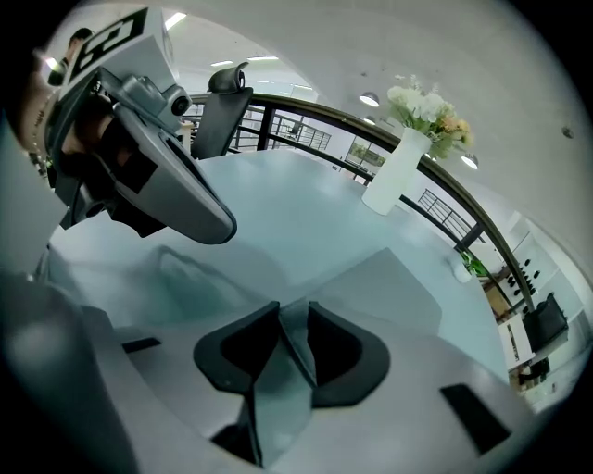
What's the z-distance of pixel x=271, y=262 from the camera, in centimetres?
About 14.9 centimeters from the camera.

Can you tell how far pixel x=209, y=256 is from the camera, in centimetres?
13.0 centimeters, roughly.

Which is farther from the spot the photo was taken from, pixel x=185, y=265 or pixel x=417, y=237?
Pixel x=417, y=237 is deeper.

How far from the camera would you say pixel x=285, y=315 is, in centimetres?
Approximately 10.7 centimeters.

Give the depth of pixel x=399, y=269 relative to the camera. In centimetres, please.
Looks like 19.1 centimeters.

